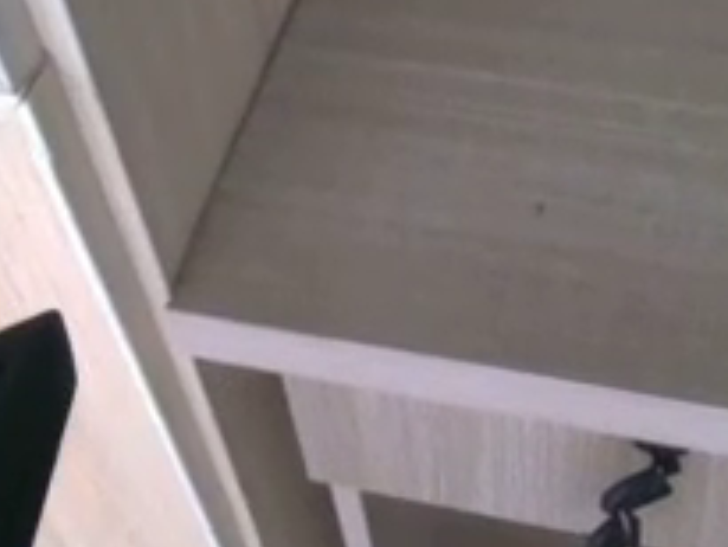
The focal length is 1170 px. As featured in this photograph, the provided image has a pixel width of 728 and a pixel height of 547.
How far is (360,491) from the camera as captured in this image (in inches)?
22.34

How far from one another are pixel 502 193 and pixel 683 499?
141 millimetres

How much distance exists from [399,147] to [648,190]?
9.4 centimetres

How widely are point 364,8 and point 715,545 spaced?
0.268 meters

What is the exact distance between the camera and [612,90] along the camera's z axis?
45.3 cm

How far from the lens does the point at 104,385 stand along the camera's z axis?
43.0 centimetres

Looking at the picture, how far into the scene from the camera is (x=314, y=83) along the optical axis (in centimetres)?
46.3

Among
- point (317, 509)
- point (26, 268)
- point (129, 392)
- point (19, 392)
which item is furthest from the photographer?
point (317, 509)

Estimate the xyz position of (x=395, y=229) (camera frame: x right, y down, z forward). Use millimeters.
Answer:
(12, -15, 419)

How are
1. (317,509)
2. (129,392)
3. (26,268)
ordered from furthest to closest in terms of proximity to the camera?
(317,509)
(129,392)
(26,268)

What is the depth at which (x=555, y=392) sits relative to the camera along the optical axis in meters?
0.379

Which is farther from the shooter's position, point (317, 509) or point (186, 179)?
point (317, 509)

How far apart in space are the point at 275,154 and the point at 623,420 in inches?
6.46

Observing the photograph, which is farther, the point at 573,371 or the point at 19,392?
the point at 573,371

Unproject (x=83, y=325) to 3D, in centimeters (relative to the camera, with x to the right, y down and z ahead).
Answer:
(-9.5, 1.9, 39.8)

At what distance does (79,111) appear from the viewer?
1.098ft

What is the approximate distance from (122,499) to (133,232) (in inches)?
7.22

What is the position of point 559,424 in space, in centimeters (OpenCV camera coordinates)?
(6.8, 5.3, 39.2)

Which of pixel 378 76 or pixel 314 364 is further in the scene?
pixel 378 76

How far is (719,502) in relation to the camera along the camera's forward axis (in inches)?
17.34

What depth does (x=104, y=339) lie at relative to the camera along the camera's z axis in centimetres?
40.0

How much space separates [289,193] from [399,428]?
4.07 inches

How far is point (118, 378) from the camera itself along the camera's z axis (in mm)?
421
